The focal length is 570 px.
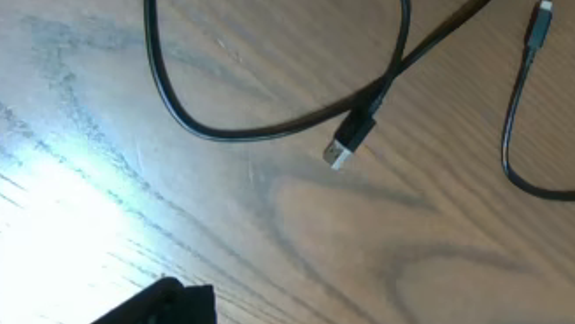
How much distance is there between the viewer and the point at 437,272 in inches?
13.40

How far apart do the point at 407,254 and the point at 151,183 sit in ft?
0.48

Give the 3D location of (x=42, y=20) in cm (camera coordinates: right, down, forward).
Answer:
(-10.7, -6.4, 27.3)

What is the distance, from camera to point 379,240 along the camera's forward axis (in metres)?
0.33

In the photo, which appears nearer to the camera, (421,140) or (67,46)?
(67,46)

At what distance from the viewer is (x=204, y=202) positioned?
0.31 meters

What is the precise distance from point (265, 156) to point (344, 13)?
3.34 inches

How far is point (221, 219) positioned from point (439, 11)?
159mm

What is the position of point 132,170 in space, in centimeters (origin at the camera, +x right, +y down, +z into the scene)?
(-7.3, 0.4, 29.9)

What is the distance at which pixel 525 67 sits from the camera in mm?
307

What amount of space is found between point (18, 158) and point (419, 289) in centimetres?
22.2

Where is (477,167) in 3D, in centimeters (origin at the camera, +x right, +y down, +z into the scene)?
(11.2, 0.4, 32.3)

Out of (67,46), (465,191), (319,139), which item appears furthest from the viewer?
(465,191)

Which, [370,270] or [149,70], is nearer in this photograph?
[149,70]

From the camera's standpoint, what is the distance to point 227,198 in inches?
12.17

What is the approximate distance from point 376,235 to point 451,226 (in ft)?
0.15

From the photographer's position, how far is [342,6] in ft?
0.94

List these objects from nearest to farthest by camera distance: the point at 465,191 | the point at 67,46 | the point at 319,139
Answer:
the point at 67,46, the point at 319,139, the point at 465,191

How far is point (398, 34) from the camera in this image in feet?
0.96

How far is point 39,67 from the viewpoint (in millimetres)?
279

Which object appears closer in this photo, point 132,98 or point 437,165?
point 132,98

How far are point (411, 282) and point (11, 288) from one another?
0.676 ft

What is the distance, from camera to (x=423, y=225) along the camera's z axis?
1.081 feet
